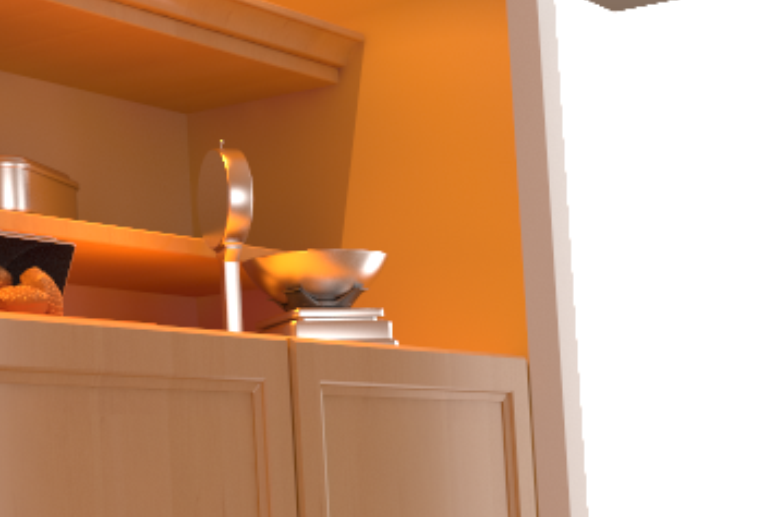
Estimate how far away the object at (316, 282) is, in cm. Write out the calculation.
Edges: (245, 264), (384, 261)
Physical size ≈ 18.8 cm
Size in the image = sqrt((384 - 245)^2 + (264 - 261)^2) = 139 px
Focal length ≈ 1930 px
Depth = focal length * physical size / size in the image = 1930 * 18.8 / 139 = 261.0 cm
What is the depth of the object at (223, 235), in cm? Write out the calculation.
Edges: (227, 144), (227, 330)
Physical size ≈ 24.7 cm
Size in the image = 330 - 144 = 186 px
Depth = focal length * physical size / size in the image = 1930 * 24.7 / 186 = 256.3 cm
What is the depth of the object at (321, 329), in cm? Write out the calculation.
Edges: (262, 329), (394, 336)
Physical size ≈ 17.9 cm
Size in the image = sqrt((394 - 262)^2 + (336 - 329)^2) = 132 px
Depth = focal length * physical size / size in the image = 1930 * 17.9 / 132 = 261.7 cm
